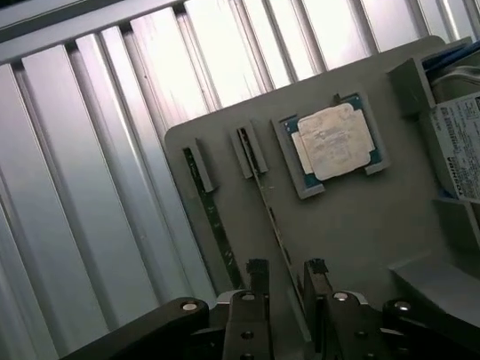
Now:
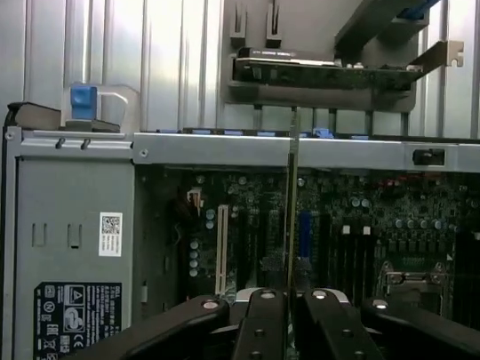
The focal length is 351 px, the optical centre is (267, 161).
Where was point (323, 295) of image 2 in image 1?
on the gripper
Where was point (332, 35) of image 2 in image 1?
[385, 269]
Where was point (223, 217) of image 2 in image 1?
out of view
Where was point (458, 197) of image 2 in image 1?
out of view
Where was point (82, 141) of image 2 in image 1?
out of view
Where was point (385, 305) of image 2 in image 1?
on the gripper
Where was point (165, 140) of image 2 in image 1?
out of view
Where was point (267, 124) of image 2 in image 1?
out of view
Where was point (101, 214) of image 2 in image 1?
out of view
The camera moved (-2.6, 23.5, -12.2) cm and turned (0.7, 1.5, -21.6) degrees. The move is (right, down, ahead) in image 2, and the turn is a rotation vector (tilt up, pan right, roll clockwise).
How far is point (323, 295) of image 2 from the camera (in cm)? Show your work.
Same point in image 1: it moves with the camera, so can't triangulate
Estimated depth: about 11.1 cm
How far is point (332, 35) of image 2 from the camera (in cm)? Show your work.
Same point in image 1: (385, 269)
Lens distortion: small
Corrected for the turn = (385, 269) rotated by (-0.7, -1.5, 21.6) degrees = (327, 307)
Disparity in y = 307 - 35 = 272 px
Pixels from centre = 307 - 161 = 146 px
Depth = (focal length * move down - pixels from centre * move ahead) / disparity = (351 * 23.5 - 146 * (-12.2)) / 272 = (8248.5 - (-1781.2)) / 272 = 10029.7 / 272 = 36.9 cm
